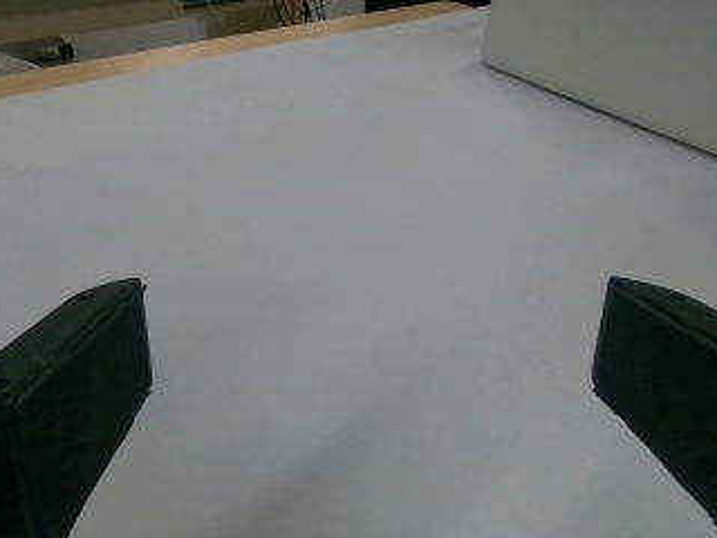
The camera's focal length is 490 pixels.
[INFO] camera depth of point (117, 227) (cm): 23.0
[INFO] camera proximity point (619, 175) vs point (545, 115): point (619, 175)
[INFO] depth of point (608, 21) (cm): 35.9
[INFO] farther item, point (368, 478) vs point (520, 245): point (520, 245)
